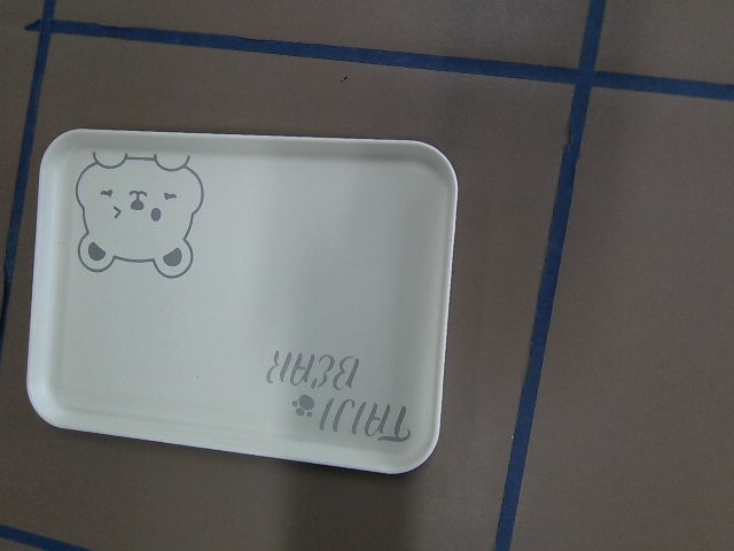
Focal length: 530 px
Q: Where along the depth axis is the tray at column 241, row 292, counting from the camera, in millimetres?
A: 381 millimetres
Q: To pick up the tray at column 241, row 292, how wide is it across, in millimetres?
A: 307 millimetres
